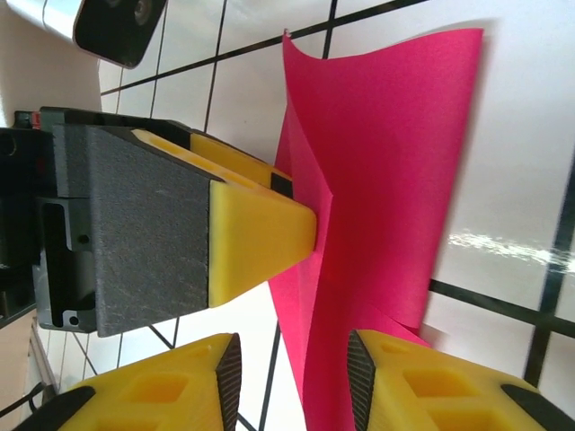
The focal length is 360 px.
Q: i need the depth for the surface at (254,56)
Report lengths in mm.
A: It's roughly 201 mm from the lens.
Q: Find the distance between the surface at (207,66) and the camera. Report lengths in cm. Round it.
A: Roughly 24 cm.
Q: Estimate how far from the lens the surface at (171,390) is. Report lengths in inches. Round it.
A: Looks like 3 in.
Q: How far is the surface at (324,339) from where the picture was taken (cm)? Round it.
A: Roughly 14 cm.
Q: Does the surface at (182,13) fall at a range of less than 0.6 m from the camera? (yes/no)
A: yes
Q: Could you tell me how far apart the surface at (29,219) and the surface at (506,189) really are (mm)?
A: Roughly 137 mm in a straight line.
